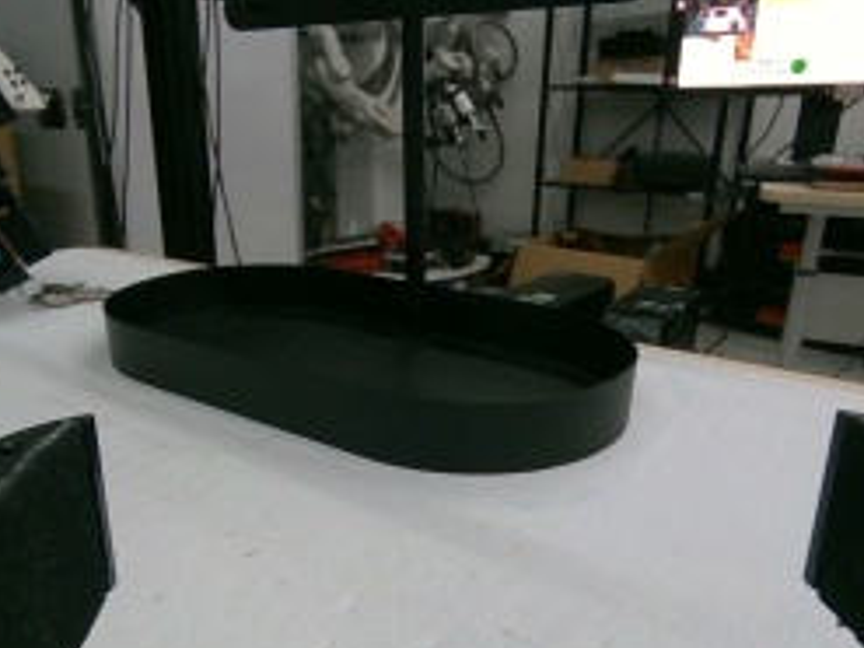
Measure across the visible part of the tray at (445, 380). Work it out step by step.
Real size ≈ 25.0 cm
Opposite edges: (110, 324), (627, 410)
Apparent size = sqrt((627 - 110)^2 + (410 - 324)^2) = 524 px
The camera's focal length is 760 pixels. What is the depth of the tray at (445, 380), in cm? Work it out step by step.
Distance = focal length * real size / apparent size = 760 * 25.0 / 524 = 36.3 cm
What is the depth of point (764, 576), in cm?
23.3
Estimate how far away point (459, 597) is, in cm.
22.3
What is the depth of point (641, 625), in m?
0.212
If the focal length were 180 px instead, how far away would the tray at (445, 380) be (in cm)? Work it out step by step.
Distance = focal length * real size / apparent size = 180 * 25.0 / 524 = 8.6 cm
